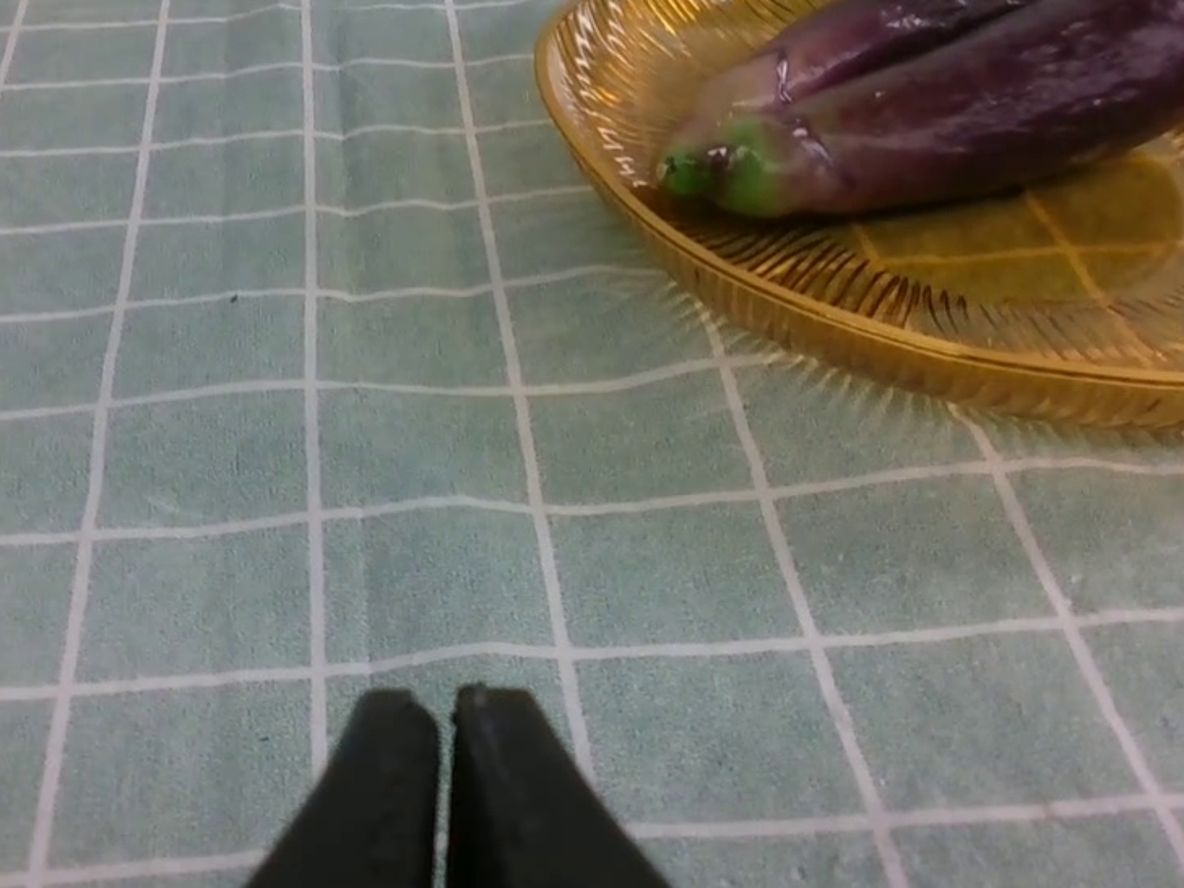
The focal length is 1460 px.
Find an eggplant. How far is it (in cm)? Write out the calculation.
Pixel: (1095, 68)
Edge pixels: (942, 47), (998, 192)
Apparent size = sqrt((998 - 942)^2 + (192 - 47)^2) = 155 px
Real size ≈ 3.9 cm
Distance from the camera = focal length * real size / apparent size = 1460 * 3.9 / 155 = 36.7 cm
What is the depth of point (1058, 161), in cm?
37.4
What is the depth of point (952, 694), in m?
0.270
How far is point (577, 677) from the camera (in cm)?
27.4
